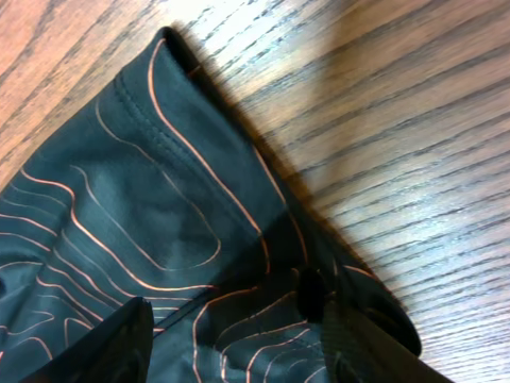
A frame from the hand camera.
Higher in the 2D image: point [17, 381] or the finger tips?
the finger tips
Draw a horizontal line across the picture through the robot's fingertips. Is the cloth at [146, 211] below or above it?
above
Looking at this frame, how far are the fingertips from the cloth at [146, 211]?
roughly 1.9 inches
